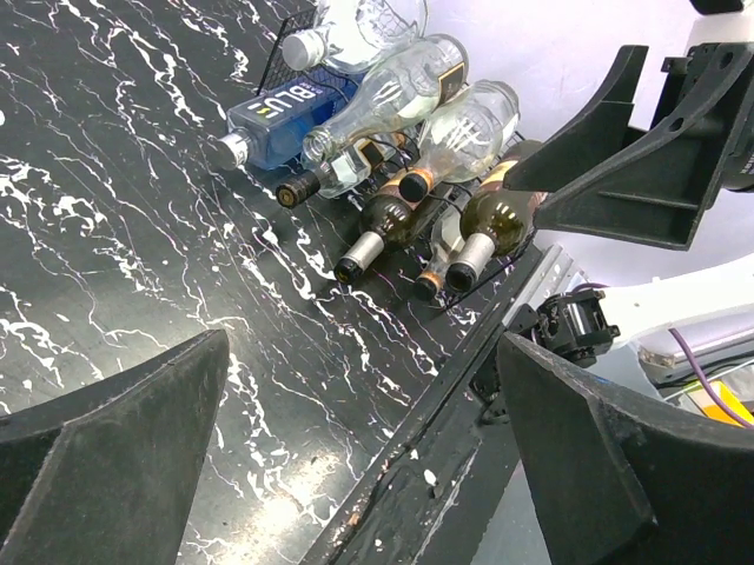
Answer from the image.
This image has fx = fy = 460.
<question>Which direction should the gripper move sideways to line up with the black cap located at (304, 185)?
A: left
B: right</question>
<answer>A</answer>
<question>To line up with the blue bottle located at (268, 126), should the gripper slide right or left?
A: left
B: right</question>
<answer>A</answer>
